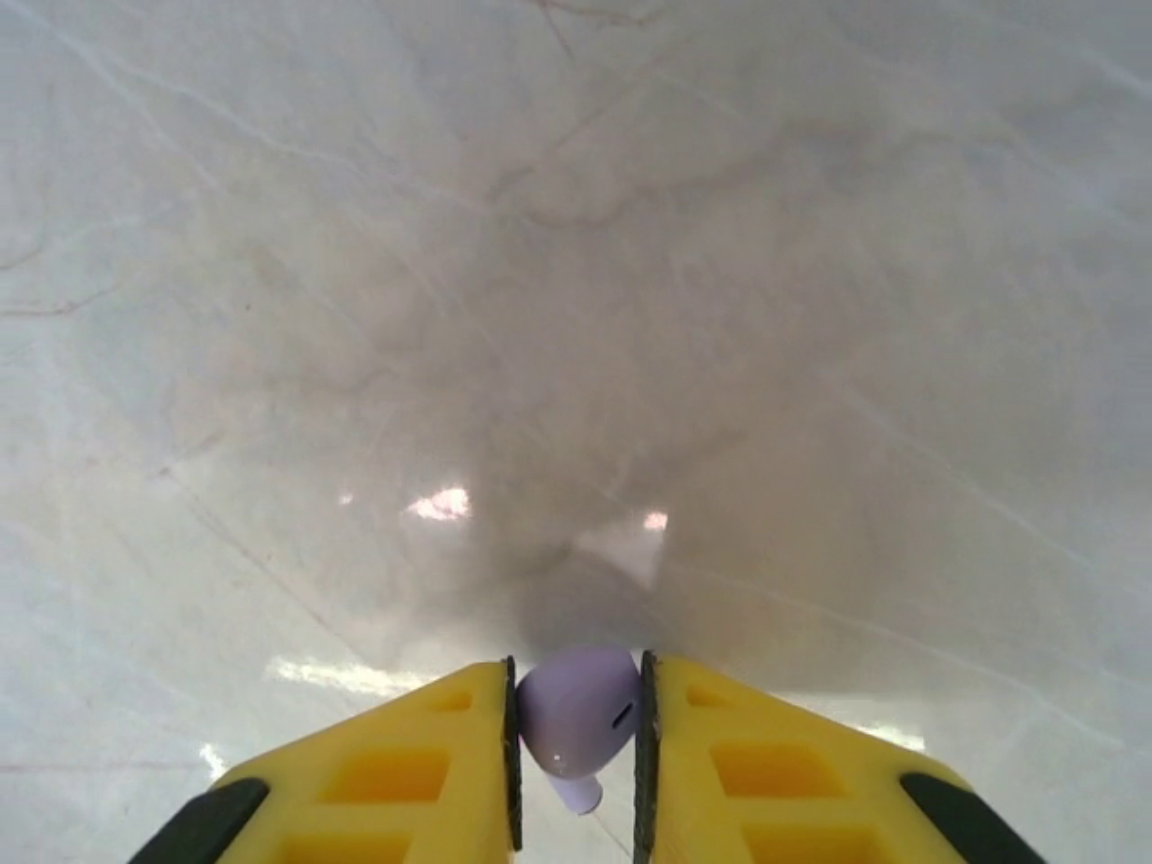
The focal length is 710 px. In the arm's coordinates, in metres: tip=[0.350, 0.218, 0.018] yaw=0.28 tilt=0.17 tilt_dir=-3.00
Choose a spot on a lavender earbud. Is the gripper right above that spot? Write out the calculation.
Lavender earbud: pixel (578, 706)
Going straight down, the gripper lands at: (578, 701)
Error right in the image ≈ 0.001 m
Error up in the image ≈ 0.004 m
Image right, in the arm's axes = (cos(yaw), sin(yaw)) = (cos(0.28), sin(0.28)) = (0.961, 0.276)
Image up, in the arm's axes = (-sin(yaw), cos(yaw)) = (-0.276, 0.961)
Move = error right * image right + error up * image up = 0.001 * (0.961, 0.276) + 0.004 * (-0.276, 0.961) = (0.000, 0.004) m
Target = tip + move = (0.350, 0.218) + (0.000, 0.004) = (0.350, 0.222) m
Distance to move = sqrt(0.000^2 + 0.004^2) = 0.004 m
Lined up (within 0.02 m)? 0.004 < 0.02, so yes
